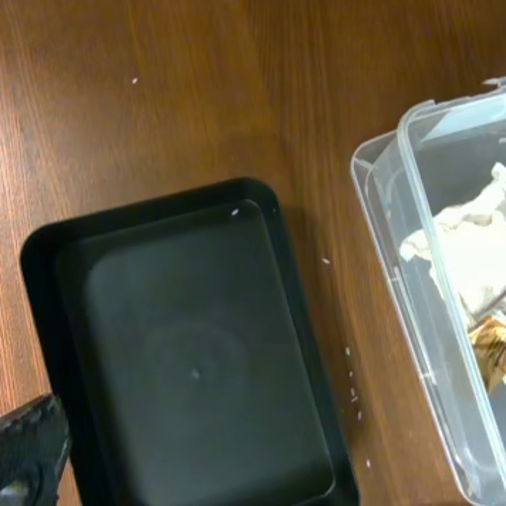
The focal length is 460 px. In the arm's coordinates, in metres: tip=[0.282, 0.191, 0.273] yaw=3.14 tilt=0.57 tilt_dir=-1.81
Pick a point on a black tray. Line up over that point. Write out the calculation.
Black tray: pixel (161, 276)
Spot straight below the gripper: (243, 328)
Offset right in the picture ≈ -0.065 m
Offset up in the picture ≈ 0.041 m
Picture right, in the arm's axes = (cos(yaw), sin(yaw)) = (cos(3.14), sin(3.14)) = (-1.000, 0.002)
Picture up, in the arm's axes = (-sin(yaw), cos(yaw)) = (-0.002, -1.000)
Move = offset right × picture right + offset up × picture up = -0.065 × (-1.000, 0.002) + 0.041 × (-0.002, -1.000) = (0.065, -0.041) m
Target = tip + move = (0.282, 0.191) + (0.065, -0.041) = (0.347, 0.150) m
Distance to move = √(0.065² + (-0.041)²) = 0.077 m
Lined up before moving (within 0.02 m)? 0.077 ≥ 0.02, so no
